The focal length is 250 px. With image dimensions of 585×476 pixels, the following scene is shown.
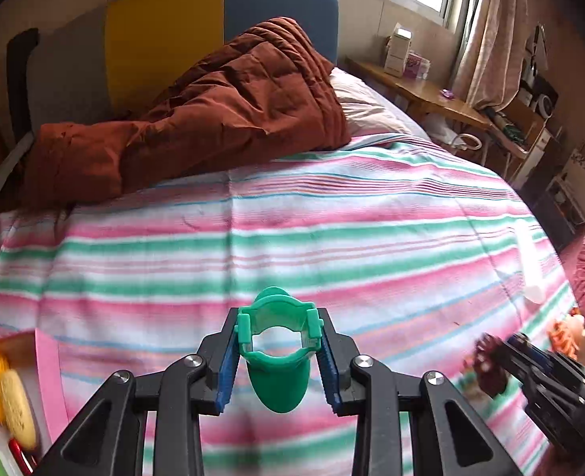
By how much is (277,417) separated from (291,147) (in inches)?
11.32

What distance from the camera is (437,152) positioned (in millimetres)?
389

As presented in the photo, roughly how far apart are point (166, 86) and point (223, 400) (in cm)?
80.6

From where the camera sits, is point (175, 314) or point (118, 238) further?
point (118, 238)

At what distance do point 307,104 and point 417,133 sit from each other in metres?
0.33

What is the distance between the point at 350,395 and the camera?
0.06 metres

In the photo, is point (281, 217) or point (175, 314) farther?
point (281, 217)

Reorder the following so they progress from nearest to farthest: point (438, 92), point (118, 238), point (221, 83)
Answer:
point (118, 238)
point (221, 83)
point (438, 92)

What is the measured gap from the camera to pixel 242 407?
0.441 feet

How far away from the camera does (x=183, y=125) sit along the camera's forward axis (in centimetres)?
22.9

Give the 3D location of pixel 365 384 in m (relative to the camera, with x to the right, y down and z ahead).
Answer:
(0.024, 0.046, 0.065)

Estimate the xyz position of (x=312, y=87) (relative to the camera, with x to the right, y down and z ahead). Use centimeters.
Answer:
(3.3, -22.2, 31.3)

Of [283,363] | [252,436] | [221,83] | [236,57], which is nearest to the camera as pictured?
[283,363]

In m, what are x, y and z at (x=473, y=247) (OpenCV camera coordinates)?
(0.244, 0.009, 0.264)

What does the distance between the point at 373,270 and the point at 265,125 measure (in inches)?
8.16

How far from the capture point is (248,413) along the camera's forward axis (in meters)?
0.13

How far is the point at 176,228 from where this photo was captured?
0.22 m

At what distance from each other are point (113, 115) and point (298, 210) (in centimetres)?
75.2

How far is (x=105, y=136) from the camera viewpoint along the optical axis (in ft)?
0.67

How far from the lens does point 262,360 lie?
89 millimetres

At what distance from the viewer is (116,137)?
21.5 cm

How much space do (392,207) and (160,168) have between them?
0.886ft

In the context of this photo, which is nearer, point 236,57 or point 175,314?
point 175,314
